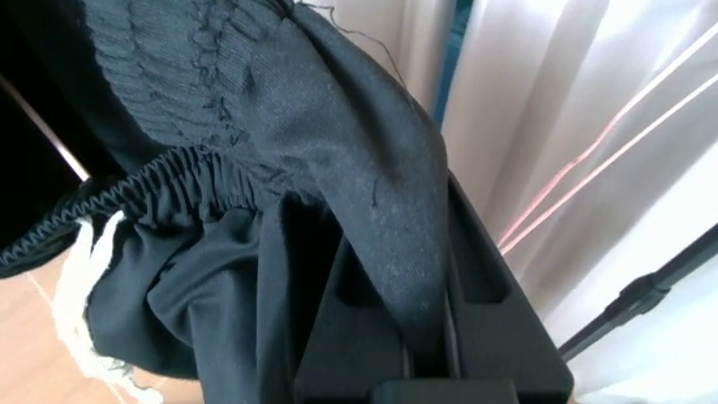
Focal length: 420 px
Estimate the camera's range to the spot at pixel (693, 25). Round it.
about 43 centimetres
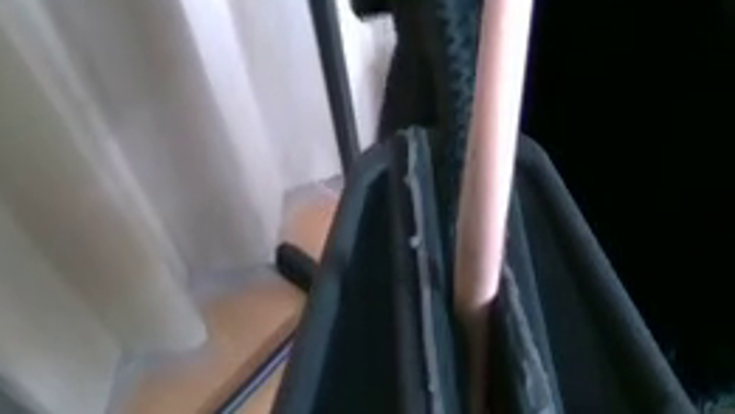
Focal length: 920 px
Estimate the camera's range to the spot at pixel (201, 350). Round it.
about 129 centimetres
